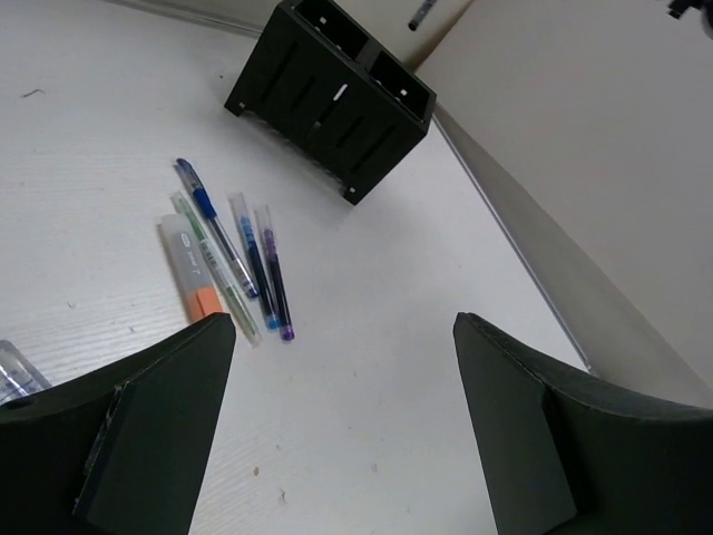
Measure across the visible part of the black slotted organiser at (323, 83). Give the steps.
Actual span ≈ 18.3 cm
Opposite edges: (260, 40), (408, 152)
Span in pixels = √((408 − 260)² + (152 − 40)²) = 186 px
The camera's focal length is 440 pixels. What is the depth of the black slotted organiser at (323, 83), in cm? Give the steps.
Distance = focal length × actual span ÷ span in pixels = 440 × 18.3 ÷ 186 = 43.3 cm
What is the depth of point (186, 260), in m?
0.355
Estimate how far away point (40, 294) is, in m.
0.285
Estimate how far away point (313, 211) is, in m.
0.485
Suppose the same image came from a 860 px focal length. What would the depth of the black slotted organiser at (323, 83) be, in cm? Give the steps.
Distance = focal length × actual span ÷ span in pixels = 860 × 18.3 ÷ 186 = 84.6 cm
